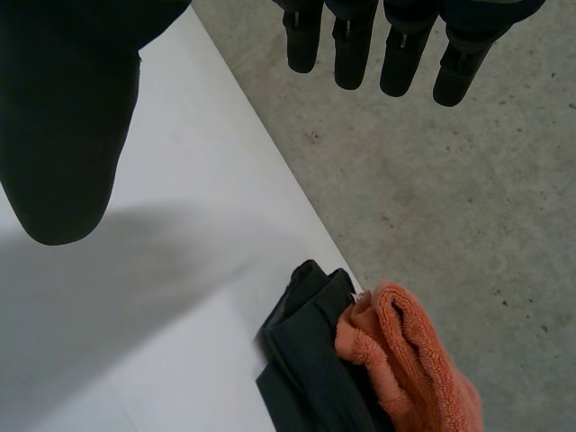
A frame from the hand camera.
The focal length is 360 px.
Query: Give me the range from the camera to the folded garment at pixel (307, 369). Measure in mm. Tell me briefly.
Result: The folded garment at pixel (307, 369) sits about 270 mm away.
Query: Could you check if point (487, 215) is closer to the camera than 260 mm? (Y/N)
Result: N
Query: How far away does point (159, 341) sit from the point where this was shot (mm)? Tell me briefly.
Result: The camera is 217 mm from point (159, 341).
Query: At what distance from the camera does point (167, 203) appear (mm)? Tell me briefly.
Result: Depth: 295 mm.
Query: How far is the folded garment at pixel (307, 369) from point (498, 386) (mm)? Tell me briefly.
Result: 559 mm
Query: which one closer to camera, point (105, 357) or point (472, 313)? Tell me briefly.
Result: Point (105, 357), by the look of it.
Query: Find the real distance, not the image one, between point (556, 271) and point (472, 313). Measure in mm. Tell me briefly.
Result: Approximately 152 mm.
